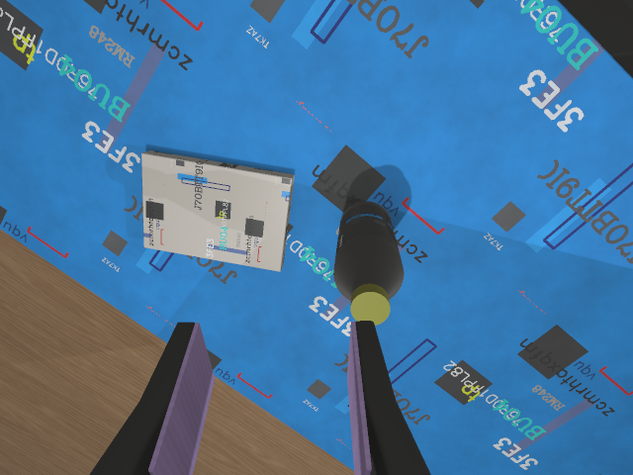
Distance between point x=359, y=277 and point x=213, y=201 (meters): 0.226 meters
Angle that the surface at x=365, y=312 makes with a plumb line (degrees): 90 degrees
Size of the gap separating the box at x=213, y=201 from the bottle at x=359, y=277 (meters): 0.063 meters
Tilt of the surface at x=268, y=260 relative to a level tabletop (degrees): 0 degrees
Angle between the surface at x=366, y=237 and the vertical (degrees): 1 degree
